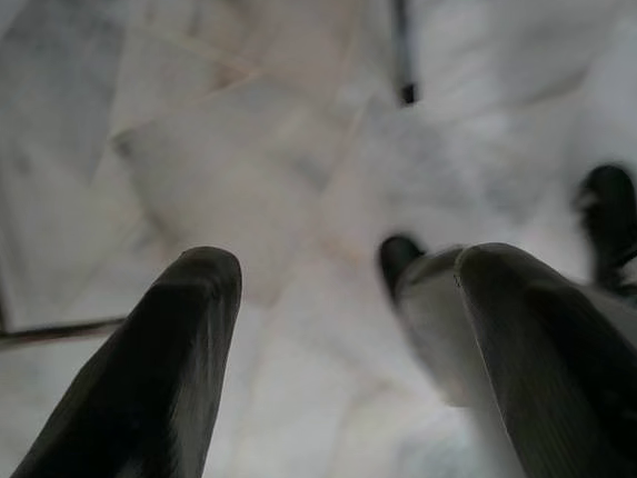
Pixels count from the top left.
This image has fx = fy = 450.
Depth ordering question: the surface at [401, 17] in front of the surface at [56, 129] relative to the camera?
yes
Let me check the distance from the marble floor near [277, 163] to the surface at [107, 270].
roughly 12.1 inches
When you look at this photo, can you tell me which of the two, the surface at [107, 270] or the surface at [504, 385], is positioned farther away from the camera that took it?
the surface at [107, 270]
